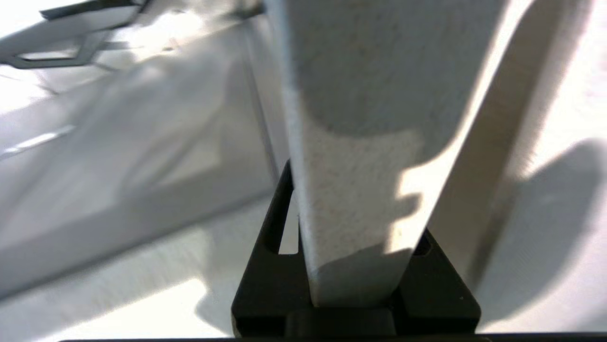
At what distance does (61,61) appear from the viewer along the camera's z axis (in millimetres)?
623

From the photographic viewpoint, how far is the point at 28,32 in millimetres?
513
